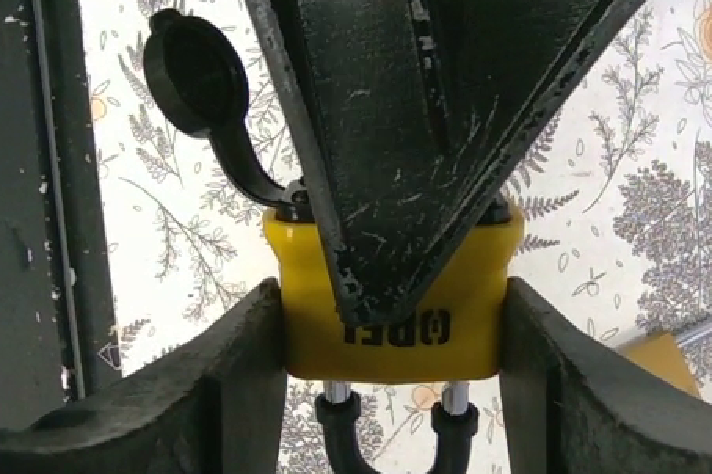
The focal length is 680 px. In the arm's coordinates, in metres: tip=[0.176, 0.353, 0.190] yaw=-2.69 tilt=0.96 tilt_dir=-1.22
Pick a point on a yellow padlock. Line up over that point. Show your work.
Yellow padlock: at (438, 347)
Spot straight below the gripper: (393, 290)
Offset right in the picture ~ 0.006 m
Offset up in the picture ~ -0.011 m
Picture right, in the arm's axes = (cos(yaw), sin(yaw)) = (cos(-2.69), sin(-2.69)) = (-0.900, -0.436)
Picture up, in the arm's axes = (-sin(yaw), cos(yaw)) = (0.436, -0.900)
Move = offset right * picture right + offset up * picture up = 0.006 * (-0.900, -0.436) + (-0.011) * (0.436, -0.900) = (-0.010, 0.007) m
New position = tip + move = (0.176, 0.353) + (-0.010, 0.007) = (0.166, 0.360) m
Length of the move = sqrt((-0.010)**2 + 0.007**2) = 0.012 m
Lined up before moving (within 0.02 m)? 0.012 < 0.02, so yes
